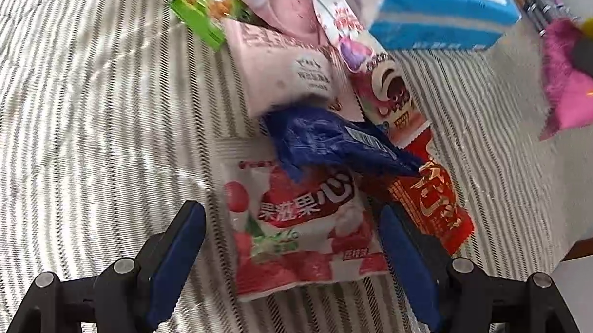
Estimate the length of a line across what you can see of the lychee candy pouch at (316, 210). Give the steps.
True span ≈ 5.9 cm
Opposite edges: (231, 227), (365, 201)
Span in the image = √((365 − 231)² + (227 − 201)²) = 136 px
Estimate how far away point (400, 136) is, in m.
0.162
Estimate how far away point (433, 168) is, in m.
0.140
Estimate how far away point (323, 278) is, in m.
0.108
